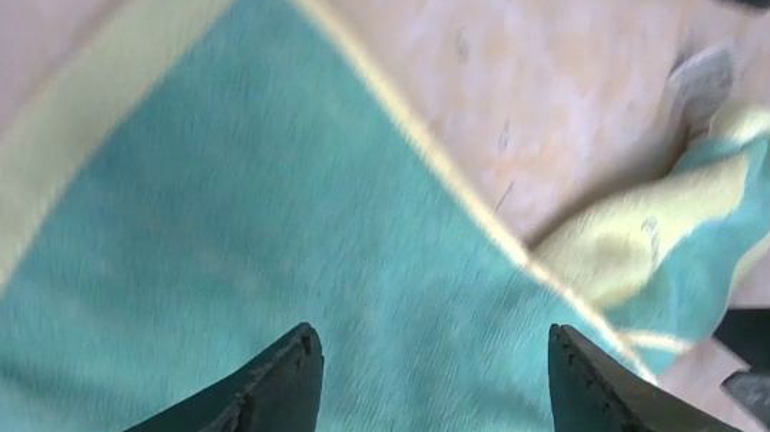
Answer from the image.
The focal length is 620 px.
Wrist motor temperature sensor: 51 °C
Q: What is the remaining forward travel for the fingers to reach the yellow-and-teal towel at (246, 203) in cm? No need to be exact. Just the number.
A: 4
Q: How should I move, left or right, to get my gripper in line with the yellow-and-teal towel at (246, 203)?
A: left
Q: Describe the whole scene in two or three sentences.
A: A teal cloth with pale yellow edges lies spread out on a light pinkish-beige surface, filling much of the view. To the right is a bunched-up piece of similar teal and yellow fabric. Two dark gripper fingers reach in from the bottom edge, and other dark objects are partly visible at the right.
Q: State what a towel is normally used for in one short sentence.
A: A towel is normally used for drying or wiping things.
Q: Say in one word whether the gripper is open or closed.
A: Open
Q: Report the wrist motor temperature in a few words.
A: 51 °C
